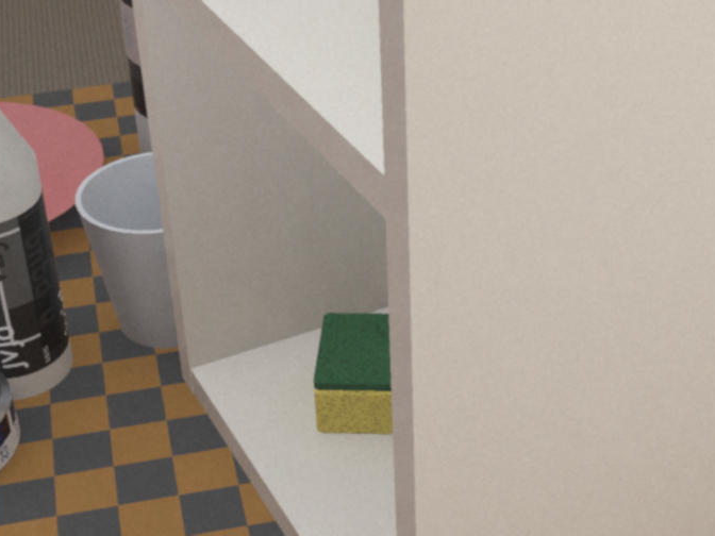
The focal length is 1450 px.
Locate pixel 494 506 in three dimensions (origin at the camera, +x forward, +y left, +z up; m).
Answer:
(0.533, -0.050, -0.088)

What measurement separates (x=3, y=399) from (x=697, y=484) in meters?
0.35

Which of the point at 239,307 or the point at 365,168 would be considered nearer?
the point at 365,168

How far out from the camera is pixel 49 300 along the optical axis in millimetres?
774

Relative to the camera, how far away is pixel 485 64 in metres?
0.43

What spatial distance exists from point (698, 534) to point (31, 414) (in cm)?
36.5

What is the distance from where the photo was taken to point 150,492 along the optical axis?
0.72 meters

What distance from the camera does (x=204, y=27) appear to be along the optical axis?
587mm

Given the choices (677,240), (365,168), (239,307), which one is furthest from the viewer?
(239,307)

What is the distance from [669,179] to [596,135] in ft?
0.13

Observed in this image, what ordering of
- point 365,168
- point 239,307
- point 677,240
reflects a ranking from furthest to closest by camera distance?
point 239,307 > point 677,240 > point 365,168

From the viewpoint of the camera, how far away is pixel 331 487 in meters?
0.70

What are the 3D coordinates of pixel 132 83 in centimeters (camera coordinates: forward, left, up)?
(97.5, 15.2, 12.5)

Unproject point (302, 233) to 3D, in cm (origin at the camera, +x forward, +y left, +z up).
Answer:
(76.8, 2.9, 1.8)

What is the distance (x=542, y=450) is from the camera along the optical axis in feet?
1.74

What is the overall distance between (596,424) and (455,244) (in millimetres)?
114

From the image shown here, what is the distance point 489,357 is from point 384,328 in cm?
25.3

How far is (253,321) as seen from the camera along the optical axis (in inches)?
30.79

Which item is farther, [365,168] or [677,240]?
[677,240]

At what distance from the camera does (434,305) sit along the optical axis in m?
0.47

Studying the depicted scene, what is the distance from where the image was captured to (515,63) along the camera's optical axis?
0.44 metres

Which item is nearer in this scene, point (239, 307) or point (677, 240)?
point (677, 240)

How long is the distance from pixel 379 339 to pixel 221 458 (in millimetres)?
101
